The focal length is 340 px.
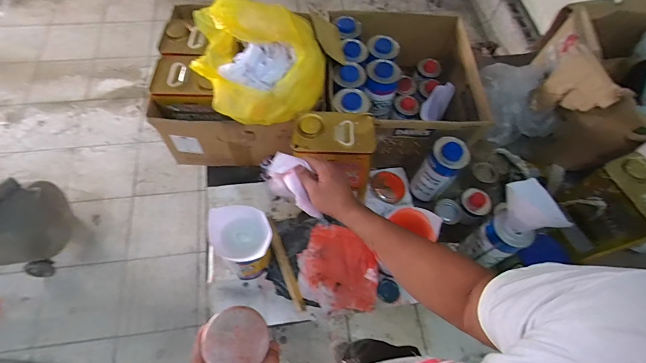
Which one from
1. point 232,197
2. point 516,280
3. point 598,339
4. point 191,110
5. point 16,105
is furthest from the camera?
point 16,105

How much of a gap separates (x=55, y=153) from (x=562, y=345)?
2.071 metres

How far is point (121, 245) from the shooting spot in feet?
4.899

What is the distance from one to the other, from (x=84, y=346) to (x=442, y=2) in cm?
285.2

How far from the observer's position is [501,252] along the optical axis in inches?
28.03

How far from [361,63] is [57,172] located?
1.585m

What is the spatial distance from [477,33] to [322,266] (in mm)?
2386

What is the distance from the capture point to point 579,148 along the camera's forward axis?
923 millimetres

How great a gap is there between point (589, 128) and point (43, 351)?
6.258 ft

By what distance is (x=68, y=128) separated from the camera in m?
1.717

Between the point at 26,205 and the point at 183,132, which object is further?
the point at 26,205

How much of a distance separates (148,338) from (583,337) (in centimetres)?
147.3

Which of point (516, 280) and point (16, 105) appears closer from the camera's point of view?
point (516, 280)

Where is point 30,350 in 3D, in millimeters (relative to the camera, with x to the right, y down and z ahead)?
(-1086, 626, 1273)

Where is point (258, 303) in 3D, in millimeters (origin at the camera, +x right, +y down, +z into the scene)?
(-145, 271, 765)

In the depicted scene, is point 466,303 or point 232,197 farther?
point 232,197

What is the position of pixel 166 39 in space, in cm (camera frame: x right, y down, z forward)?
(-34.8, -31.5, 76.3)

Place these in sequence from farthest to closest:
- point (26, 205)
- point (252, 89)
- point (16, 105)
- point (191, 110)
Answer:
1. point (16, 105)
2. point (26, 205)
3. point (191, 110)
4. point (252, 89)

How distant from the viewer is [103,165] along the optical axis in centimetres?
164.9

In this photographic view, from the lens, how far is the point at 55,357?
1.260 m

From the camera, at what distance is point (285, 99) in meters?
0.667

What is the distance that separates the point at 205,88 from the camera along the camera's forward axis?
0.720 metres

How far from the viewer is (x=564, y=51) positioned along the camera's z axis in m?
0.896
